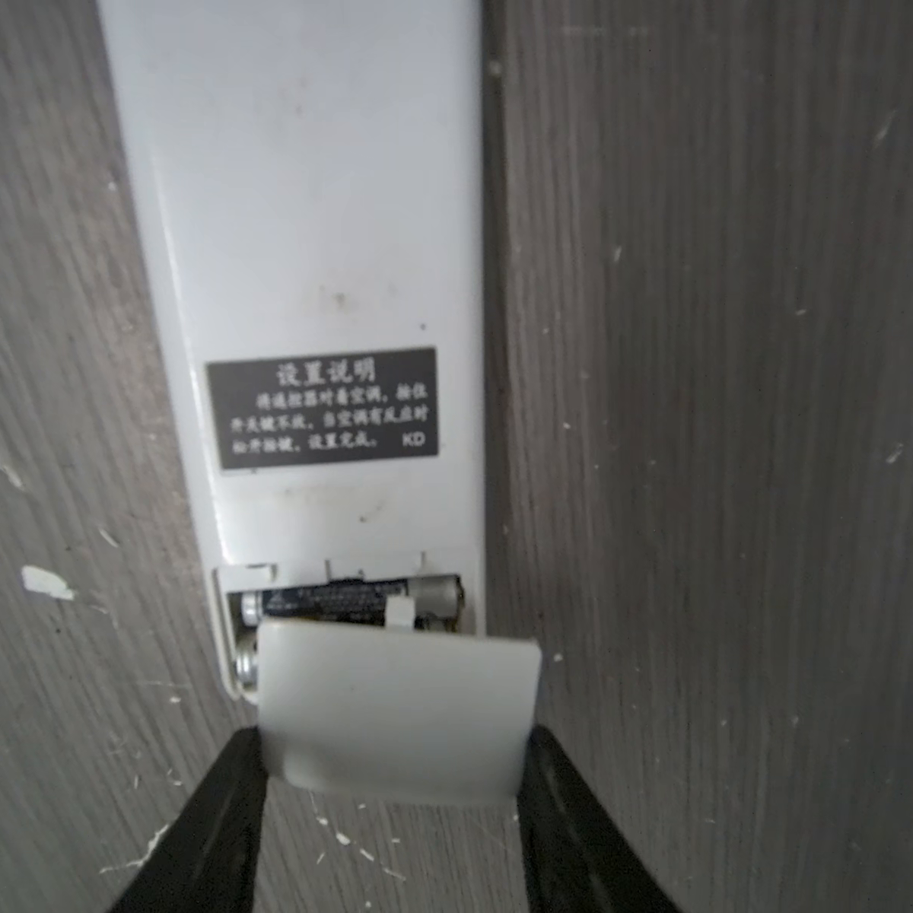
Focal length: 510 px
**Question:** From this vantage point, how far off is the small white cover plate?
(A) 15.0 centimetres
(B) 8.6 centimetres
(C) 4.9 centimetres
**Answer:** (B) 8.6 centimetres

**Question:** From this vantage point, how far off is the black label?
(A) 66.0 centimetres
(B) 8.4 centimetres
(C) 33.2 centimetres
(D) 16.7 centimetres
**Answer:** (B) 8.4 centimetres

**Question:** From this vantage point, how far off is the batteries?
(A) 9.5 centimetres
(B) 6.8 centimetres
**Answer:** (A) 9.5 centimetres

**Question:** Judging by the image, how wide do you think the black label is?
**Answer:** 1.7 centimetres

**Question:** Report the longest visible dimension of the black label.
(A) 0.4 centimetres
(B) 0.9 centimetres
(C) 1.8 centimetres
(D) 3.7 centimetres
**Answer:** (D) 3.7 centimetres

